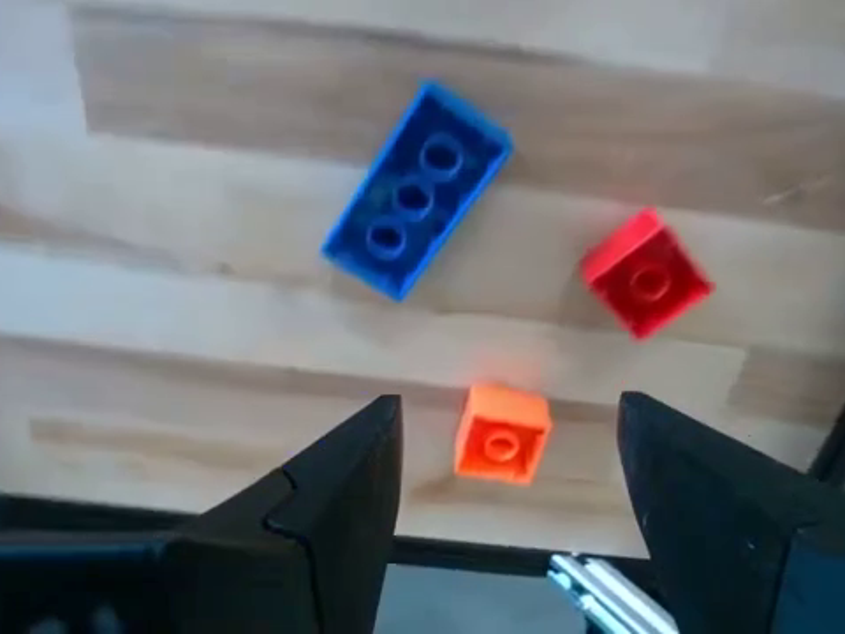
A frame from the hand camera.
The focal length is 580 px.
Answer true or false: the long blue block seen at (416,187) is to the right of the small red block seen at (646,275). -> false
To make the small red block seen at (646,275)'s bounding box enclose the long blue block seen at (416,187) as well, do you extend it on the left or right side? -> left
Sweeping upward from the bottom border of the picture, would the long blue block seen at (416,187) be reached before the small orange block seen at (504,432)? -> no
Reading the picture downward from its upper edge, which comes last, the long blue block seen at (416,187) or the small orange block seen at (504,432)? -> the small orange block
